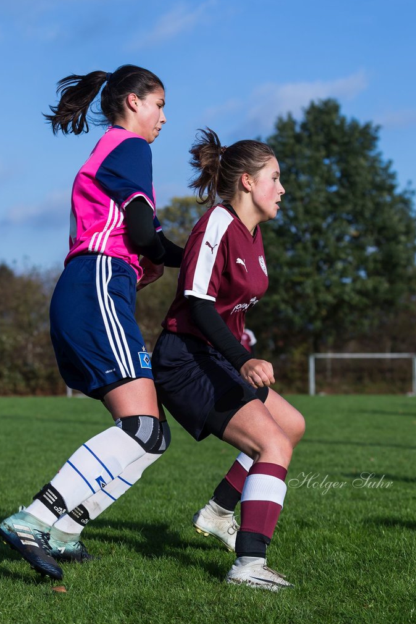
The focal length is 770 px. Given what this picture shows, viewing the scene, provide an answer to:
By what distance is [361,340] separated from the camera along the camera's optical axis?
35888mm

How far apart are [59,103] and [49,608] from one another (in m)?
2.31

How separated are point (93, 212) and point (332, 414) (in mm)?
14773

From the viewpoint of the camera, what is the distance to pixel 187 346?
3526 mm

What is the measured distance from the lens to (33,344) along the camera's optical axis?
3229cm

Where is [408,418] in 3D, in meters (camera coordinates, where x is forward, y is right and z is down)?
(16.61, 4.32, 2.29)

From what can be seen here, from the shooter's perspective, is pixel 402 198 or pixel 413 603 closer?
pixel 413 603

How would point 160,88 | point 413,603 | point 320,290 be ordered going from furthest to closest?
point 320,290, point 160,88, point 413,603

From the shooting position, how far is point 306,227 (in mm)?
35251

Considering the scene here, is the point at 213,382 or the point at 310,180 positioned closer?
the point at 213,382

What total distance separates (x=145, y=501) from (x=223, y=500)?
6.03 feet

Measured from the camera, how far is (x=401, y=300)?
118 feet

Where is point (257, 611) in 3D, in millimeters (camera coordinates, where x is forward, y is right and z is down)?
(2878, 184, 1107)

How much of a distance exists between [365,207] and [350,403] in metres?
15.4

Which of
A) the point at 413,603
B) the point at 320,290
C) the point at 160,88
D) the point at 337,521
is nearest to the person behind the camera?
the point at 413,603

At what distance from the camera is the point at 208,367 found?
3463mm

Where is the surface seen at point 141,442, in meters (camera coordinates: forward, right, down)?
(3.22, -0.28, 0.55)

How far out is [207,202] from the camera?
3985 millimetres

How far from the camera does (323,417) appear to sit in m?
16.4

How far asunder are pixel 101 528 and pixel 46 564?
1759mm

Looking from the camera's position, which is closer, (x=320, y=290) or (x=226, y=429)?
(x=226, y=429)

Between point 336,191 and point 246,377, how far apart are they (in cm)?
3450

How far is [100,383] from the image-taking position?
3.16m
